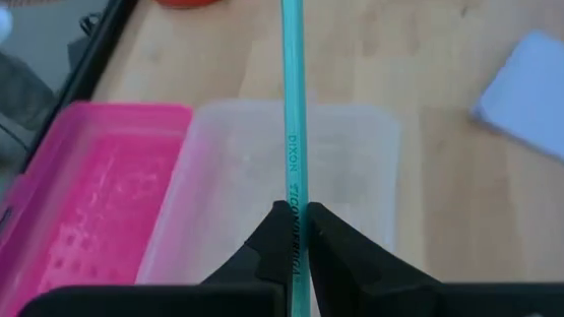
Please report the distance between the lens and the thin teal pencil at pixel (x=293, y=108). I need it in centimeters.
10.1 centimeters.
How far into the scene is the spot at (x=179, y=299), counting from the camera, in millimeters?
I'd estimate 35 millimeters.
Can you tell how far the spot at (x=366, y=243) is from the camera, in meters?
I'd say 0.076 meters.
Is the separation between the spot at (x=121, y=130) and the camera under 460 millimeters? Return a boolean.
true
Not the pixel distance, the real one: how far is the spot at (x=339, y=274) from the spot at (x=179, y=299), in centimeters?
Estimated: 4.4 centimeters.
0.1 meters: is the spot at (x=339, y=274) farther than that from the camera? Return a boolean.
false
